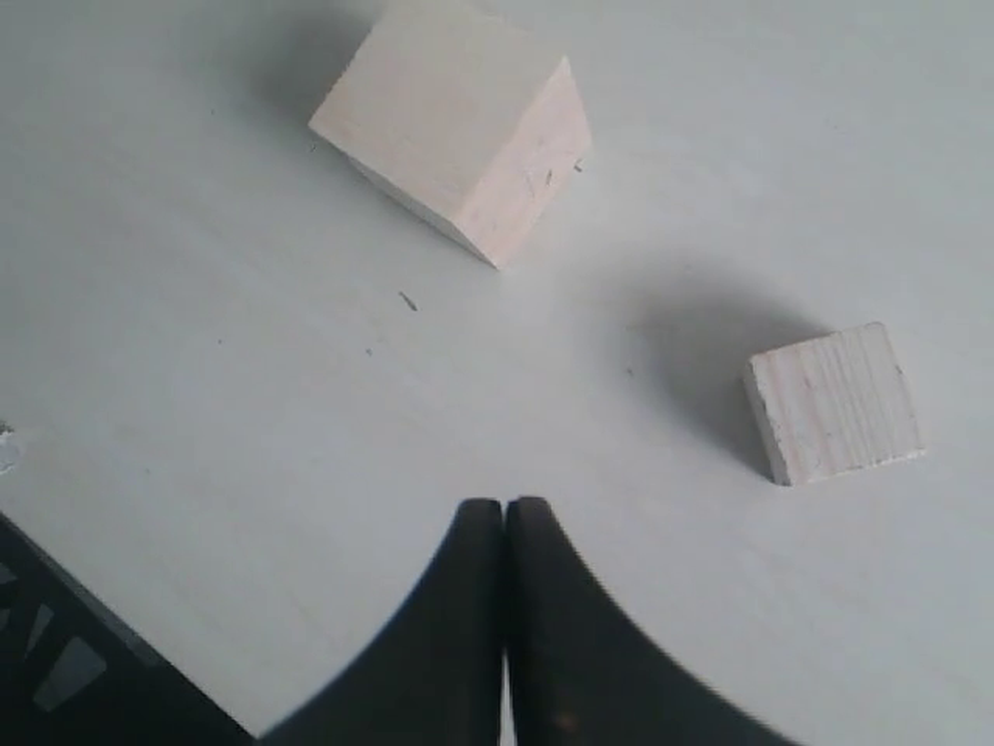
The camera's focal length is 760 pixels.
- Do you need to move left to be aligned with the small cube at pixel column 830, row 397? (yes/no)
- No
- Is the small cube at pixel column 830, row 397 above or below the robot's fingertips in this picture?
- Above.
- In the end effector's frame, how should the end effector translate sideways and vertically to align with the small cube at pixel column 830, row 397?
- 0.124 metres right and 0.044 metres down.
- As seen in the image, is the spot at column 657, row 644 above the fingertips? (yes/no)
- No.
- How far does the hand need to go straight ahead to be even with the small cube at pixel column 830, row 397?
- 0.157 metres forward.
